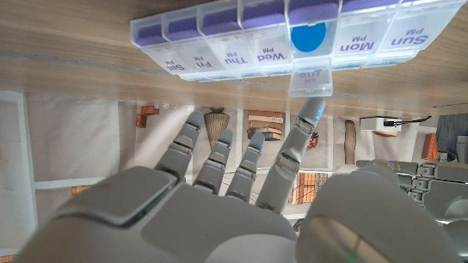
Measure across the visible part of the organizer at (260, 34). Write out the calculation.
True size ≈ 22.4 cm
Edge pixels: (133, 44), (429, 44)
Size in the image = 429 - 133 = 296 px
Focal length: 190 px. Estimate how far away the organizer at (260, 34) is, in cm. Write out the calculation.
Depth = focal length × true size / size in the image = 190 × 22.4 / 296 = 14.4 cm
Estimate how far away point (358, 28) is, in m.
0.13
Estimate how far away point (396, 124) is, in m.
0.72
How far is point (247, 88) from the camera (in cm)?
36.3
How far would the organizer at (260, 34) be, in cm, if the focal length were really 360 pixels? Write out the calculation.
Depth = focal length × true size / size in the image = 360 × 22.4 / 296 = 27.2 cm
